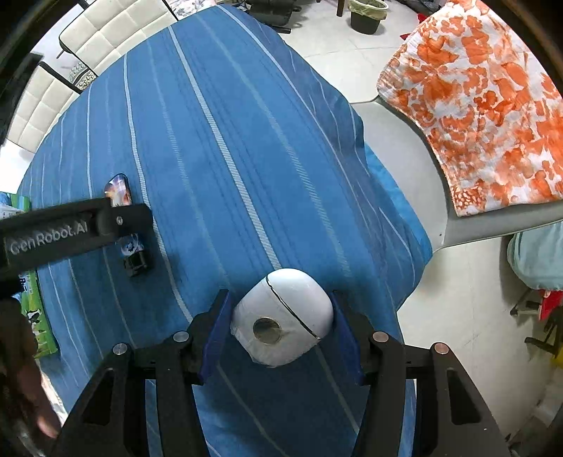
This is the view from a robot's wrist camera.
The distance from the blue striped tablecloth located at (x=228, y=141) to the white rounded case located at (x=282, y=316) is 9.7 centimeters.
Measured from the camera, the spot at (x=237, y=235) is 10.9 centimeters away.
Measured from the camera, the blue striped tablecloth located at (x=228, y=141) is 11.1 centimeters away.
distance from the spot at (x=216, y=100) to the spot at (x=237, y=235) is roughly 8.8 centimeters
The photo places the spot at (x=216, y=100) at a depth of 11.3 centimeters.
